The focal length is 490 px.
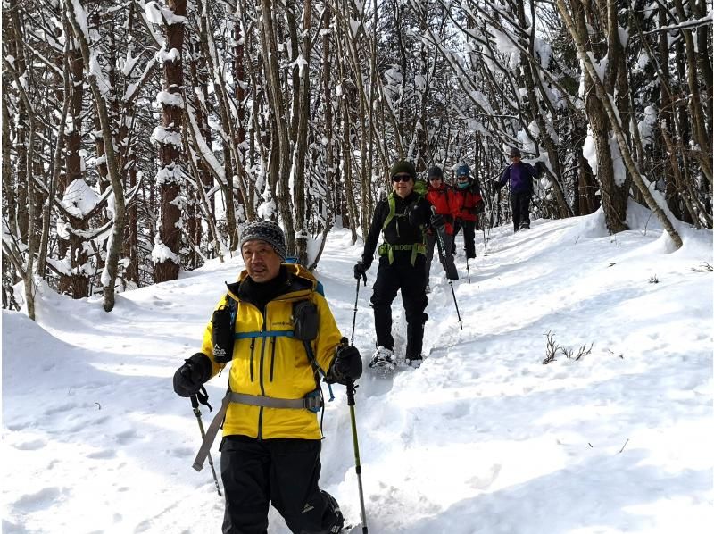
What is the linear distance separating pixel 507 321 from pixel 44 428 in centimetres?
466

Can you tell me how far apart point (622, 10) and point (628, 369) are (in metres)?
9.28

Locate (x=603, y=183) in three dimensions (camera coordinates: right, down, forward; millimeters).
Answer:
(4056, -1372, 8016)

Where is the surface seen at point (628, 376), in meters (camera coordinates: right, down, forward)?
(1.93, 0.78, 3.47)

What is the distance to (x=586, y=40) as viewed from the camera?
738 cm

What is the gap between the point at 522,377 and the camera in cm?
393

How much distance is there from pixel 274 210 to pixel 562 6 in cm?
468

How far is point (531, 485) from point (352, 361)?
1.12 meters

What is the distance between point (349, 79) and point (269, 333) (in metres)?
12.9

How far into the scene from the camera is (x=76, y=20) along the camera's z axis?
611 cm

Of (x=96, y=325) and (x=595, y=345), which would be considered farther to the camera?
(x=96, y=325)

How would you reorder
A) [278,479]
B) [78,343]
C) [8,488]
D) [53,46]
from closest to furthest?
1. [278,479]
2. [8,488]
3. [78,343]
4. [53,46]

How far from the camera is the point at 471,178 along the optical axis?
10.1m

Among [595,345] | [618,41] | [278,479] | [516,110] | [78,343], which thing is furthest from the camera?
[516,110]

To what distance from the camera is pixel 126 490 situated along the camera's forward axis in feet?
10.4

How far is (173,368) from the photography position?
16.4 feet

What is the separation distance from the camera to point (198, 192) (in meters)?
12.6

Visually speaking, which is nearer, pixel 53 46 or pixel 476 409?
pixel 476 409

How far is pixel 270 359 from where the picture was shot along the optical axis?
2572 mm

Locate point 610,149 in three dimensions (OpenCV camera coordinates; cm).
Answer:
(412, -191, 794)

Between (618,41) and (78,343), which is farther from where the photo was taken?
(618,41)

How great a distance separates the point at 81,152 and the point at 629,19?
13.2 m

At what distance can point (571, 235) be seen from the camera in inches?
355
